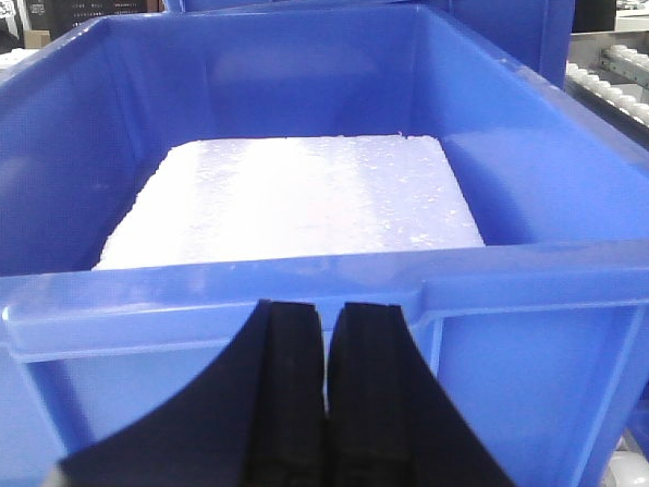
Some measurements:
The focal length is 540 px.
Where along the depth axis is the blue crate near (x=337, y=289), counting from the camera?

15.8 cm

Report the depth value at the white foam slab near (x=292, y=201).

39.6 cm

If I'm looking through this camera, how far away is pixel (x=196, y=179)?

43.7 cm

